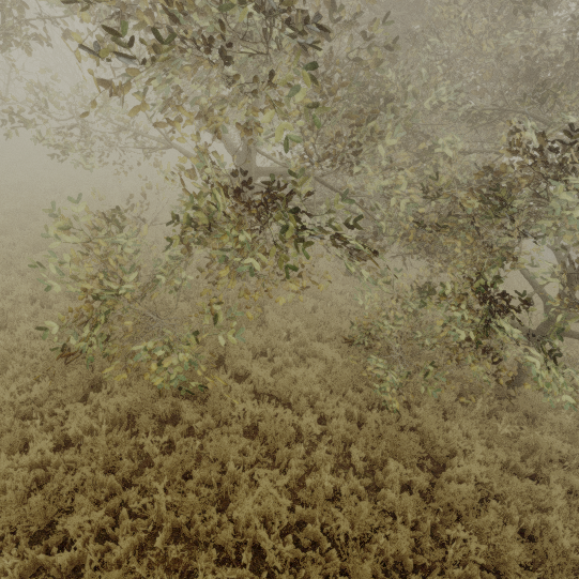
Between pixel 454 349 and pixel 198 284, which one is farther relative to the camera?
pixel 198 284

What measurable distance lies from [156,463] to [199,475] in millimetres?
700

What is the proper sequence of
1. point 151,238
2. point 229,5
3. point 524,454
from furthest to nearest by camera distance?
1. point 151,238
2. point 524,454
3. point 229,5

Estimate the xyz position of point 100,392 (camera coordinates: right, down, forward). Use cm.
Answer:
(-338, 183, 600)

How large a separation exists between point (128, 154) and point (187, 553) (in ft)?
75.5

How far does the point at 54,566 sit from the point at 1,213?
1252 cm

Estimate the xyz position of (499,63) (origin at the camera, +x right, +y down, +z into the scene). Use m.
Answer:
(4.28, -4.62, 7.11)

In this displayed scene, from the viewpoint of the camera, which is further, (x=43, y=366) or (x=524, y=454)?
(x=524, y=454)

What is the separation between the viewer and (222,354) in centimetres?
740

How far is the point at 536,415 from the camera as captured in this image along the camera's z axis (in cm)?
750

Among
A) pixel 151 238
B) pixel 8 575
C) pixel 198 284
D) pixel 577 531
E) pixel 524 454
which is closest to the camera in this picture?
pixel 8 575

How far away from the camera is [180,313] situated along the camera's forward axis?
323 inches

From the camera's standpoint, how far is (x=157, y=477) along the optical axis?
17.1 ft

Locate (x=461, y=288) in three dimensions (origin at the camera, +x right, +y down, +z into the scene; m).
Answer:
(2.43, -0.02, 4.92)

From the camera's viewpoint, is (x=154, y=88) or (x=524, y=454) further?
(x=524, y=454)

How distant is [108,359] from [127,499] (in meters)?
2.16

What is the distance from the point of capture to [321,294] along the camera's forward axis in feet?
34.1

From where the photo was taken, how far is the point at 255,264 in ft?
13.1

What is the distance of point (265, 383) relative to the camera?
6.91 metres

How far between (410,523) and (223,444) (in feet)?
9.95

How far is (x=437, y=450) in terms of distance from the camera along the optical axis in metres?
6.23

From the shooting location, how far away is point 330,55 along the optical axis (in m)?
5.68

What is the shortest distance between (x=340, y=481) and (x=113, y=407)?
3.94 m
